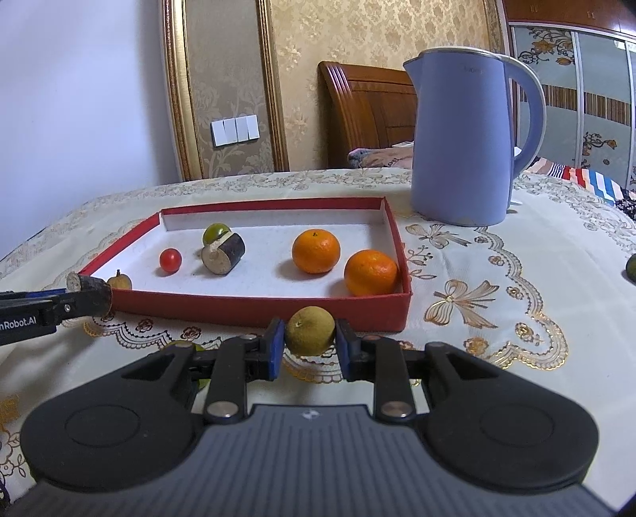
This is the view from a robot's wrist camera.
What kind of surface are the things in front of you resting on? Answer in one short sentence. They are on a table covered with a pale, embroidered-looking tablecloth.
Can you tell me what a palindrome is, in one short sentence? A palindrome is a word or phrase that reads the same forwards and backwards.
Note to self: check how much farther the blue kettle located at (461, 139) is from the camera than the surface at (545, 325). Use cm. Round it. Tell me briefly. About 14 cm further away.
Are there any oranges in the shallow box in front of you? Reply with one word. Yes
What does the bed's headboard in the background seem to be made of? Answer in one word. Wood
How far back from the lens is the small brownish round fruit located at (310, 331)? Use cm. Round it. Tell me briefly. Estimated at 13 cm.
Tell me the distance from the viewpoint to the surface at (302, 28). Use cm. Round it. Tell me briefly. Estimated at 101 cm.
